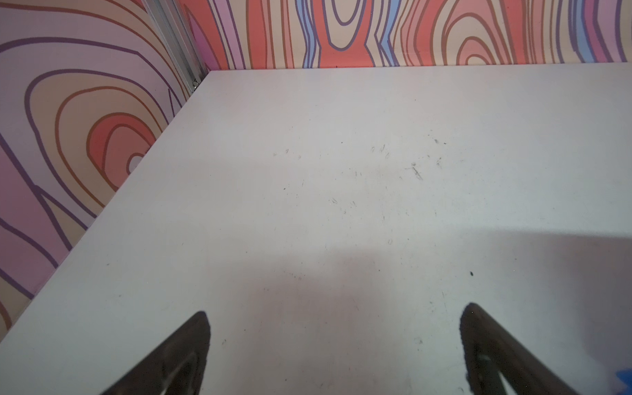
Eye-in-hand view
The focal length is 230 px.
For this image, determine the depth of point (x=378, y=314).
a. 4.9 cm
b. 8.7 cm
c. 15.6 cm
c. 15.6 cm
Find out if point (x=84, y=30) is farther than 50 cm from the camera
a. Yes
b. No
b. No
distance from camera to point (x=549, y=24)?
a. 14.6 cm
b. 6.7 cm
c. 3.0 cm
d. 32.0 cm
d. 32.0 cm
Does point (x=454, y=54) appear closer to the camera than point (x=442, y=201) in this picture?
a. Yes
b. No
b. No
